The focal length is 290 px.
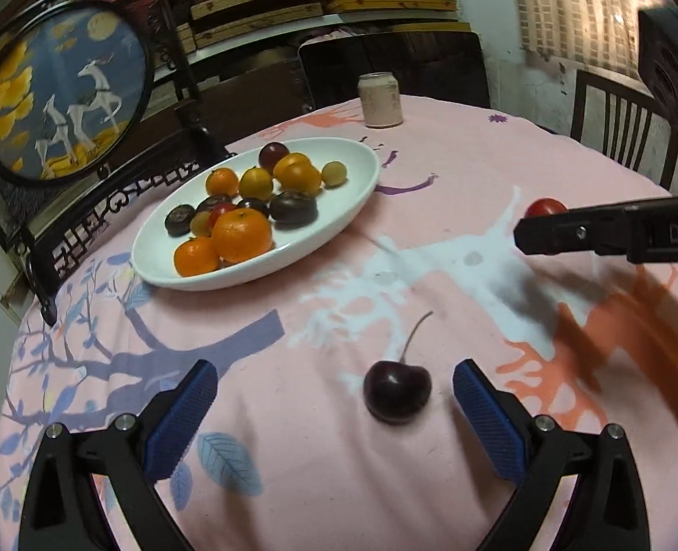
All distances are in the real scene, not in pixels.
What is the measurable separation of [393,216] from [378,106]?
0.897 feet

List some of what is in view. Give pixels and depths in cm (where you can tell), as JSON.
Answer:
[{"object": "dark cherry", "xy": [397, 391], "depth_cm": 11.1}, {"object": "black carved stand", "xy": [68, 95]}, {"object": "white oval plate", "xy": [363, 186]}, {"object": "pale drink can", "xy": [380, 101], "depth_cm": 39.6}]

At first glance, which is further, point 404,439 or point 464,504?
point 404,439

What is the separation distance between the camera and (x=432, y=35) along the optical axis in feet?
3.179

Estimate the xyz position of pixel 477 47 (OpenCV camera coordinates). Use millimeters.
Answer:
(739, -1202, 1060)

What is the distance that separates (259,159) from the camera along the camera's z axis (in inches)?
13.01

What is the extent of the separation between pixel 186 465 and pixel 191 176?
1.485ft

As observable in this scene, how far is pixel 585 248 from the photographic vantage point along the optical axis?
9.6cm

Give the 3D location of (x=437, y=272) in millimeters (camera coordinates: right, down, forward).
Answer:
(65, -2, 184)

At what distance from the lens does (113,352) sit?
185mm

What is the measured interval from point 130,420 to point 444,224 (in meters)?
0.229

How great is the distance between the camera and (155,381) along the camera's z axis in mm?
159

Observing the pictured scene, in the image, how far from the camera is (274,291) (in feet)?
0.662

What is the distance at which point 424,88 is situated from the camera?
1125 millimetres

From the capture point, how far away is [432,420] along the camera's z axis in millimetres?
120

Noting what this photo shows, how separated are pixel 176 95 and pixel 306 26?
0.613 metres

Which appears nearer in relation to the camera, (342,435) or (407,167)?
(342,435)
